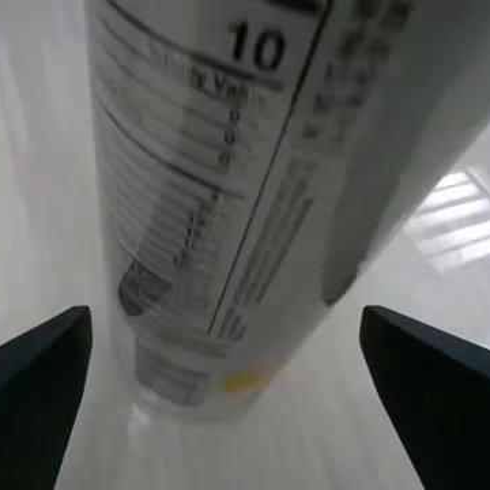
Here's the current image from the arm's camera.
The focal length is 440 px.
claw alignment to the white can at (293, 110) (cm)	0.2 to the right / 5.3 up
